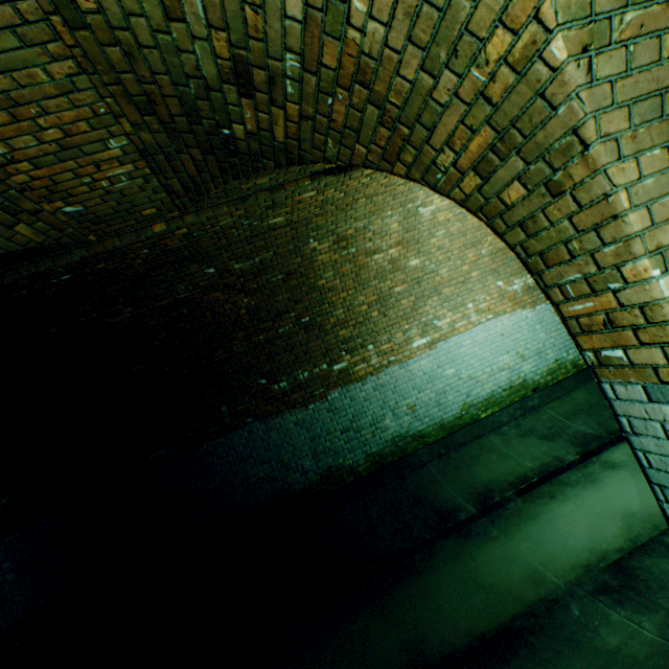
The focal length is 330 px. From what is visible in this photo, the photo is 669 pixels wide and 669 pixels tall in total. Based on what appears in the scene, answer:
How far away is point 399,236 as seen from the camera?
5719mm

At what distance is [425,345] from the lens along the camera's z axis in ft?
21.0

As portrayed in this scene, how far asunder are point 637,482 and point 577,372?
9.75 ft

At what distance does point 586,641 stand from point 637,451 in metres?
2.01

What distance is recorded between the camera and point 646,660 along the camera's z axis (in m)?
2.23

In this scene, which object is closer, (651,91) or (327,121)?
(651,91)

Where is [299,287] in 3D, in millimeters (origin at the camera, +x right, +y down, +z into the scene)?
(-584, -776, 5578)

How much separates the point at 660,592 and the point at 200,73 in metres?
4.96

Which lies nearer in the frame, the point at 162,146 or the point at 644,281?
the point at 644,281

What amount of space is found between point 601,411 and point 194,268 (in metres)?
7.13

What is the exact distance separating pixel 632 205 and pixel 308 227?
13.1 ft

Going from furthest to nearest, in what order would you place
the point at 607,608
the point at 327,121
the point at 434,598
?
the point at 434,598 > the point at 607,608 > the point at 327,121

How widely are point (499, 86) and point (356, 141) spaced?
0.91m

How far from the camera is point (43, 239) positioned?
2857 millimetres

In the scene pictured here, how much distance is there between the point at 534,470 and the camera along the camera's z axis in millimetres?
5082

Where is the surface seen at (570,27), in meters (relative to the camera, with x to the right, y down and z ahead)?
(0.77, -1.00, 1.09)

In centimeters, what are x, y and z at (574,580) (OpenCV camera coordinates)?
(234, 241, 327)

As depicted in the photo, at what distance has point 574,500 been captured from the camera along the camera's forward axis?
4336 mm

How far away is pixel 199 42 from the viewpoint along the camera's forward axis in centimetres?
169

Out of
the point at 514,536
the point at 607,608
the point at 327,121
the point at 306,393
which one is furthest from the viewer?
the point at 306,393

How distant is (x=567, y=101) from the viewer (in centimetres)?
120

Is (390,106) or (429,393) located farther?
(429,393)

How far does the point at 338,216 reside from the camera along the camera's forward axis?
488 cm
